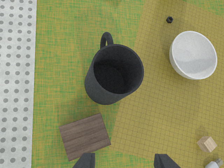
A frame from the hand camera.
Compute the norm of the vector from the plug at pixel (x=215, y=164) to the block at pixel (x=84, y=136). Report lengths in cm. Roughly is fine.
About 25 cm
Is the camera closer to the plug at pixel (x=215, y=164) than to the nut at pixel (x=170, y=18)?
Yes
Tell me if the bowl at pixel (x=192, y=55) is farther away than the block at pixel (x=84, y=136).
Yes
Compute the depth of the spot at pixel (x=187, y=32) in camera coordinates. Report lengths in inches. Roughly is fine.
About 15 in
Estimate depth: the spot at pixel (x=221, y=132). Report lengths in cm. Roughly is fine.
About 40 cm
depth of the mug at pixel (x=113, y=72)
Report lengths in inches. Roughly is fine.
About 15 in
